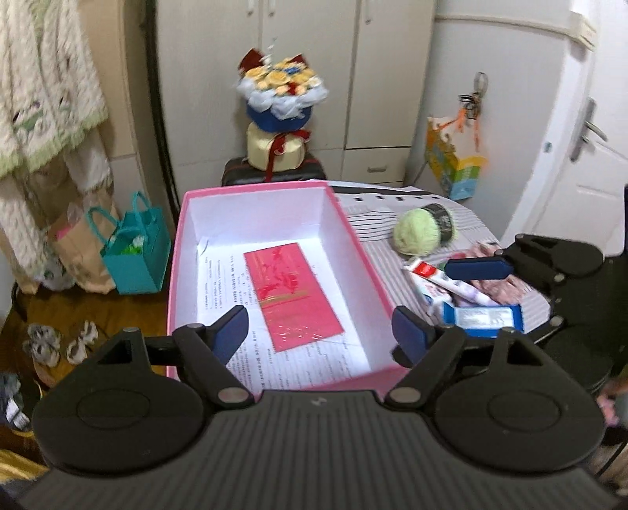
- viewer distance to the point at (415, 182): 1.37 metres
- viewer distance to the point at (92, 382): 0.05 metres
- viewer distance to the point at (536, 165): 0.65 metres
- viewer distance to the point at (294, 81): 0.74 metres
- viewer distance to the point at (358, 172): 1.31 metres
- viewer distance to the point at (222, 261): 0.43 metres
